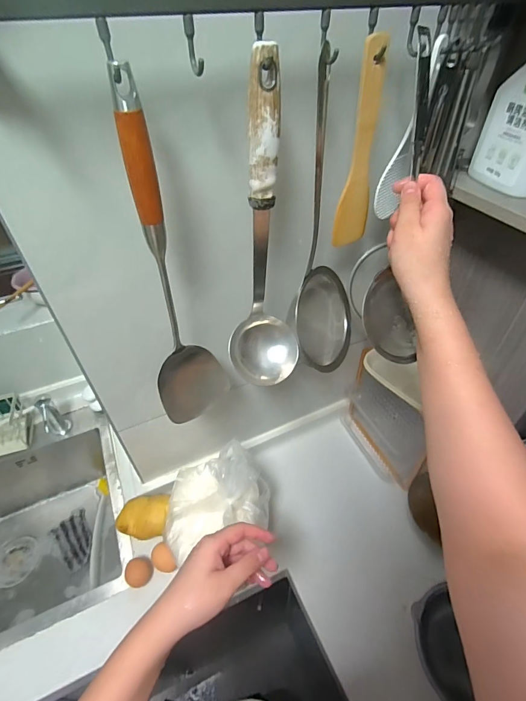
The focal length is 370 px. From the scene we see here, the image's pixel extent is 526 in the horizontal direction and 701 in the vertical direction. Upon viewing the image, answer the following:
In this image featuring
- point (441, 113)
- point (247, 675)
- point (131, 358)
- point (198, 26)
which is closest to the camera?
point (198, 26)

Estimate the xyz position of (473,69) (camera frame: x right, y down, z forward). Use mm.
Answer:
(221, -294, 385)

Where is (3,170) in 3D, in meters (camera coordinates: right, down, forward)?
(-0.226, -0.157, 0.321)

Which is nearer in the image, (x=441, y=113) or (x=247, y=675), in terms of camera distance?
(x=441, y=113)

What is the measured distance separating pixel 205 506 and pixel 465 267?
0.586 meters

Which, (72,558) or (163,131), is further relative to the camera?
(72,558)

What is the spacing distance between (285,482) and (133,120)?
670mm

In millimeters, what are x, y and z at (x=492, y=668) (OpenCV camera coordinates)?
(162, 224, 260)

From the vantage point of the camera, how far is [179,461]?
72.3 centimetres

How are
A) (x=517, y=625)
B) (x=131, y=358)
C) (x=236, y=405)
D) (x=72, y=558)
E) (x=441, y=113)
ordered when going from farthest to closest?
1. (x=72, y=558)
2. (x=236, y=405)
3. (x=131, y=358)
4. (x=441, y=113)
5. (x=517, y=625)

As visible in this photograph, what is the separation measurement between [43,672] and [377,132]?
2.905 feet

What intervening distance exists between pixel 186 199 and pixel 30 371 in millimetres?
670

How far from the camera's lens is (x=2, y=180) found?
32.5 centimetres

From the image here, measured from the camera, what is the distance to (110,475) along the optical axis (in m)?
0.772

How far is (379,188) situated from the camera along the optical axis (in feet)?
1.470

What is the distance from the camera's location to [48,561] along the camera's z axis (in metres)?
0.827

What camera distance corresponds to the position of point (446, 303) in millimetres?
352

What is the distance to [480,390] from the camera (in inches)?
13.25

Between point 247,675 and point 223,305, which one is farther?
point 247,675

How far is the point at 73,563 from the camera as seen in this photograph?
2.719ft

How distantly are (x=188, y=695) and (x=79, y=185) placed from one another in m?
1.377

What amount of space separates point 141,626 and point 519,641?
12.32 inches

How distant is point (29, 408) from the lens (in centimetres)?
85.5
